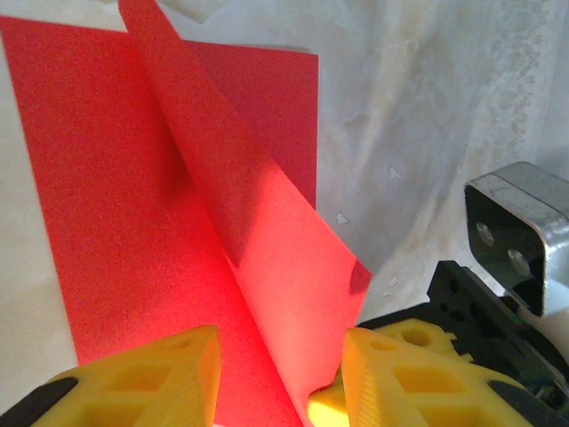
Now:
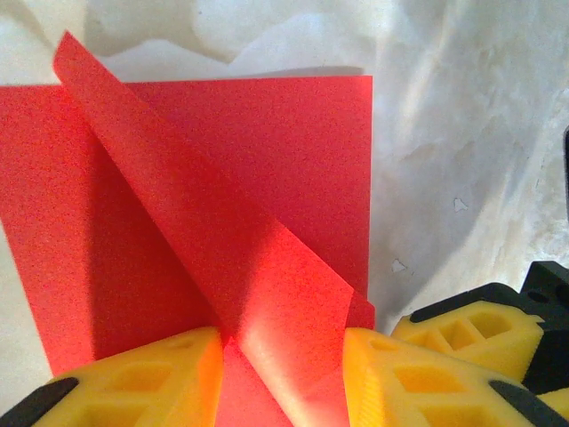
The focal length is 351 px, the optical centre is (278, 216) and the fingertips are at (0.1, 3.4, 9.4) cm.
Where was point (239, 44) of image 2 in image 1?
[209, 8]
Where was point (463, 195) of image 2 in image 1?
[397, 165]
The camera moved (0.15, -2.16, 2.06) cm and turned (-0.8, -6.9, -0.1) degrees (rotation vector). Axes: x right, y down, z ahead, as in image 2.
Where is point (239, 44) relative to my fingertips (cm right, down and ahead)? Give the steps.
Match in image 1: (209, 8)
Lens distortion: small
With the camera's turn undone = (209, 8) rotated by (0.8, 6.9, 0.1) degrees = (252, 5)
Disparity in y = 5 - 44 = -39 px
Pixels from centre = 5 - 216 = -211 px
Depth = (focal length · move down - pixels from centre · move ahead) / disparity = (351 · (-2.16) - (-211) · 2.06) / (-39) = (-758.16 - (-434.66)) / (-39) = -323.5 / (-39) = 8.3 cm
Right of the camera = (x - centre x) · depth / focal length = (239 - 278) · 8.3 / 351 = -0.9 cm
Down from the camera = (y - centre y) · depth / focal length = (44 - 216) · 8.3 / 351 = -4.1 cm
Offset = (right, down, depth) - fingertips = (-0.9, -4.1, 8.3) - (0.1, 3.4, 9.4) = (-1.0, -7.5, -1.1) cm
Between the fingers? no
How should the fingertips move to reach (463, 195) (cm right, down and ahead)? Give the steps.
Match in image 1: (397, 165)
Lens distortion: small
With the camera's turn undone = (397, 165) rotated by (0.8, 6.9, 0.1) degrees = (447, 158)
Disparity in y = 158 - 195 = -37 px
Pixels from centre = 158 - 216 = -58 px
Depth = (focal length · move down - pixels from centre · move ahead) / disparity = (351 · (-2.16) - (-58) · 2.06) / (-37) = (-758.16 - (-119.48)) / (-37) = -638.68 / (-37) = 17.3 cm
Right of the camera = (x - centre x) · depth / focal length = (463 - 278) · 17.3 / 351 = 9.1 cm
Down from the camera = (y - centre y) · depth / focal length = (195 - 216) · 17.3 / 351 = -1.0 cm
Offset = (right, down, depth) - fingertips = (9.1, -1.0, 17.3) - (0.1, 3.4, 9.4) = (9.0, -4.4, 7.9) cm
Between the fingers? no
